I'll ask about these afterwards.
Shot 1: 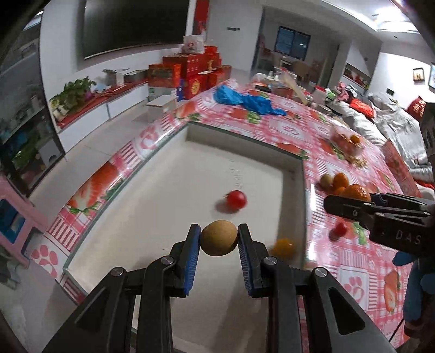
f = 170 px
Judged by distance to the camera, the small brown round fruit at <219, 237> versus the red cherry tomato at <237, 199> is closer.
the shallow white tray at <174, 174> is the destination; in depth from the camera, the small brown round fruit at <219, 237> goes farther
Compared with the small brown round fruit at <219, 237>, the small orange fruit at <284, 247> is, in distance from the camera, farther.
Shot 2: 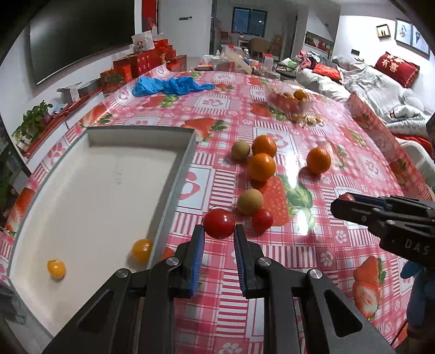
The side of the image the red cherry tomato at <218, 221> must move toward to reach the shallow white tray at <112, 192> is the left.
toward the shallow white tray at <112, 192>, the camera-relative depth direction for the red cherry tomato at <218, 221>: farther
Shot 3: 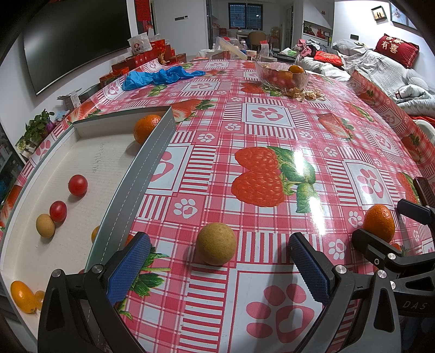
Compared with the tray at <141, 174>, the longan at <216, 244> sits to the right in the photo.
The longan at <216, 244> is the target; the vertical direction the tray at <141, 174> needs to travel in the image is down.
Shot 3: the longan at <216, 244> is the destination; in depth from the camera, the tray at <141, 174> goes closer
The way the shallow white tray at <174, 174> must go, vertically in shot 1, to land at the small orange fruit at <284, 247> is down.
